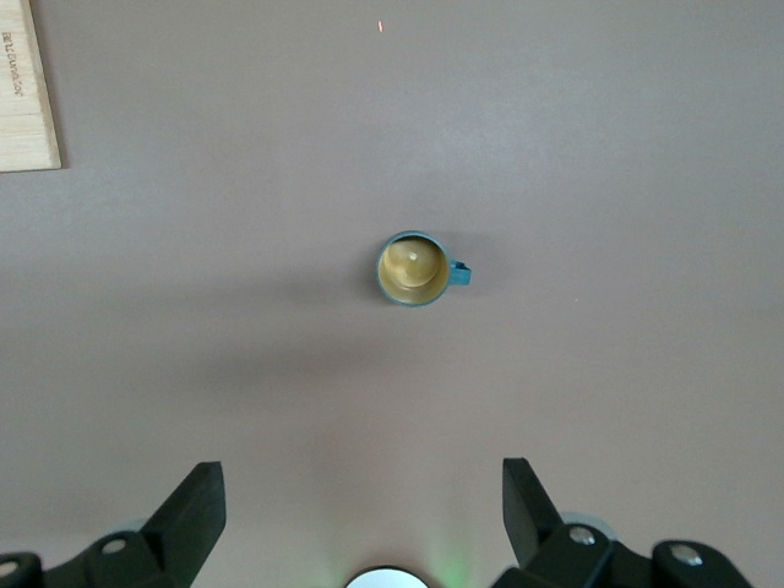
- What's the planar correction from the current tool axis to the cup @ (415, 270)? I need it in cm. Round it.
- Right 4 cm, up 4 cm.
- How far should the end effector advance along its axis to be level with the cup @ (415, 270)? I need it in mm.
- Roughly 446 mm.
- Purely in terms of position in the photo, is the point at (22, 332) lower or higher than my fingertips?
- Higher.
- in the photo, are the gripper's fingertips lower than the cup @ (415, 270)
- Yes.
